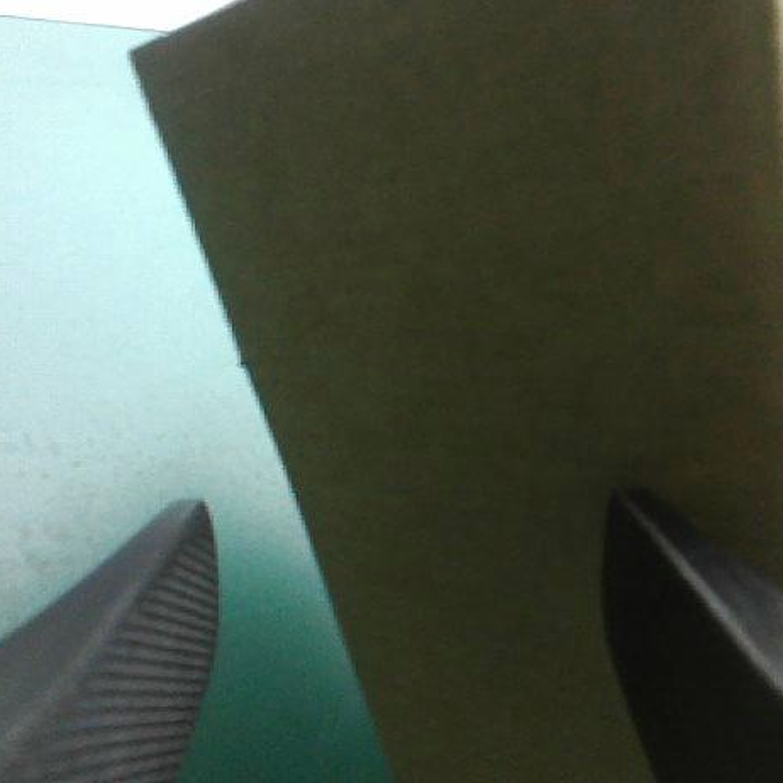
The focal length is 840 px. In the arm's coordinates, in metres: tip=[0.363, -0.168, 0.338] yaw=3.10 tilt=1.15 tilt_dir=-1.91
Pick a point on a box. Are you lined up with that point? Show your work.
Box: pixel (514, 309)
Spot straight below the gripper: below the picture
Error right in the picture ≈ 0.001 m
Error up in the picture ≈ 0.027 m
Picture right, in the arm's axes = (cos(yaw), sin(yaw)) = (cos(3.10), sin(3.10)) = (-0.999, 0.042)
Picture up, in the arm's axes = (-sin(yaw), cos(yaw)) = (-0.042, -0.999)
Move = error right × picture right + error up × picture up = 0.001 × (-0.999, 0.042) + 0.027 × (-0.042, -0.999) = (-0.002, -0.027) m
New position = tip + move = (0.363, -0.168) + (-0.002, -0.027) = (0.361, -0.195) m
Length of the move = √((-0.002)² + (-0.027)²) = 0.027 m
Lined up (within 0.02 m)? 0.027 ≥ 0.02, so no
